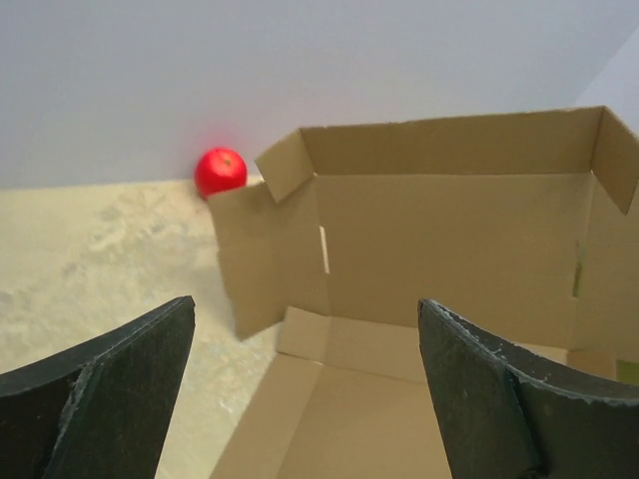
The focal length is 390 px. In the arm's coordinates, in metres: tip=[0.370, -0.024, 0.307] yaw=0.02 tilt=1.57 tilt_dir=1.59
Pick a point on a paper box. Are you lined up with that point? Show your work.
Paper box: at (489, 215)
Where the gripper would land, going straight down: (223, 474)
Offset right in the picture ≈ 0.195 m
Offset up in the picture ≈ 0.182 m
Picture right, in the arm's axes = (cos(yaw), sin(yaw)) = (cos(0.02), sin(0.02)) = (1.000, 0.020)
Picture up, in the arm's axes = (-sin(yaw), cos(yaw)) = (-0.020, 1.000)
Move = offset right × picture right + offset up × picture up = 0.195 × (1.000, 0.020) + 0.182 × (-0.020, 1.000) = (0.191, 0.186) m
Goal = tip + move = (0.370, -0.024) + (0.191, 0.186) = (0.561, 0.162) m
Distance to move = √(0.191² + 0.186²) = 0.267 m
Lined up (within 0.02 m)? 0.267 ≥ 0.02, so no
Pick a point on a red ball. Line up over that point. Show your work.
Red ball: at (221, 170)
Where the gripper would land, going straight down: (223, 474)
Offset right in the picture ≈ -0.068 m
Offset up in the picture ≈ 0.357 m
Picture right, in the arm's axes = (cos(yaw), sin(yaw)) = (cos(0.02), sin(0.02)) = (1.000, 0.020)
Picture up, in the arm's axes = (-sin(yaw), cos(yaw)) = (-0.020, 1.000)
Move = offset right × picture right + offset up × picture up = -0.068 × (1.000, 0.020) + 0.357 × (-0.020, 1.000) = (-0.075, 0.356) m
Goal = tip + move = (0.370, -0.024) + (-0.075, 0.356) = (0.295, 0.332) m
Distance to move = √((-0.075)² + 0.356²) = 0.364 m
Lined up before moving (within 0.02 m)? 0.364 ≥ 0.02, so no
